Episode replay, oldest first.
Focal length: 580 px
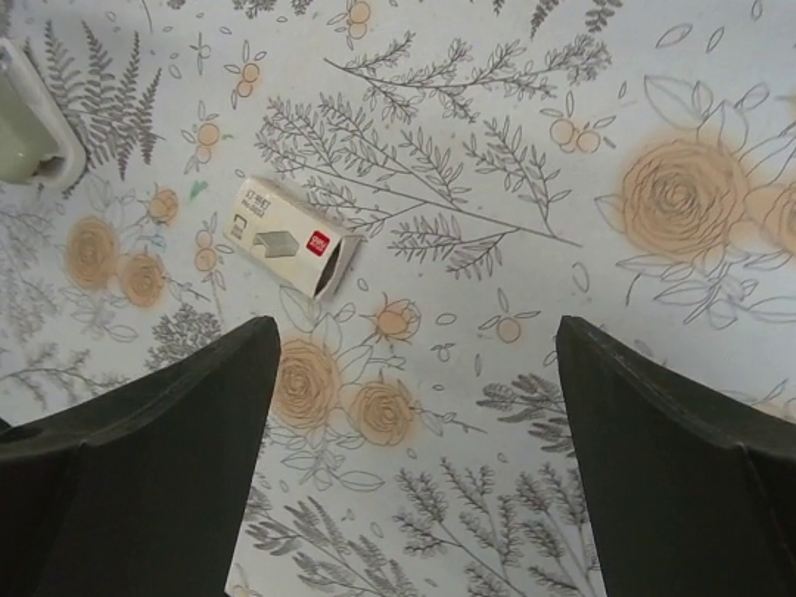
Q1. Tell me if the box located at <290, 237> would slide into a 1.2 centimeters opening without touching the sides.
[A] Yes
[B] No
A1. B

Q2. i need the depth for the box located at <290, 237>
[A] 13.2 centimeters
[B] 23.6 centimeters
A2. B

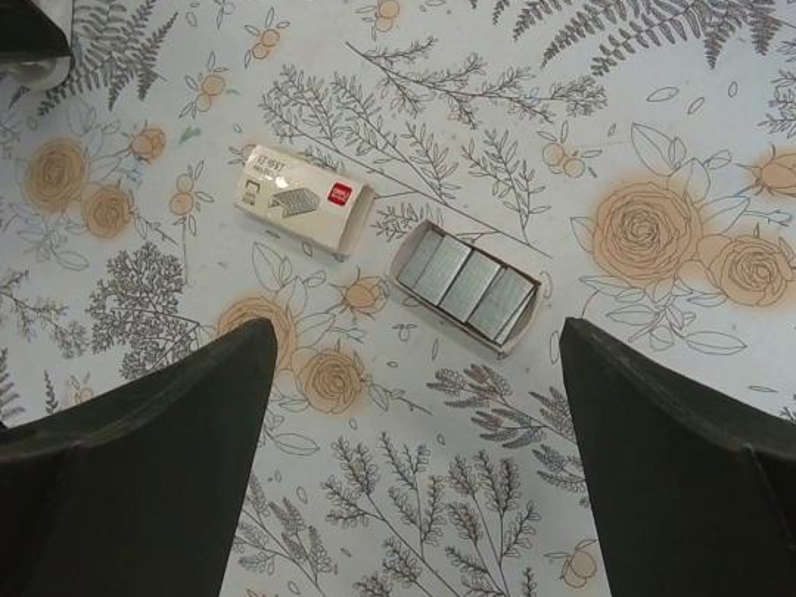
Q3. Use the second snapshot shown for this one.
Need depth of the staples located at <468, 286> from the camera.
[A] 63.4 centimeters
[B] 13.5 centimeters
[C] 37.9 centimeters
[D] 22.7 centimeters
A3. D

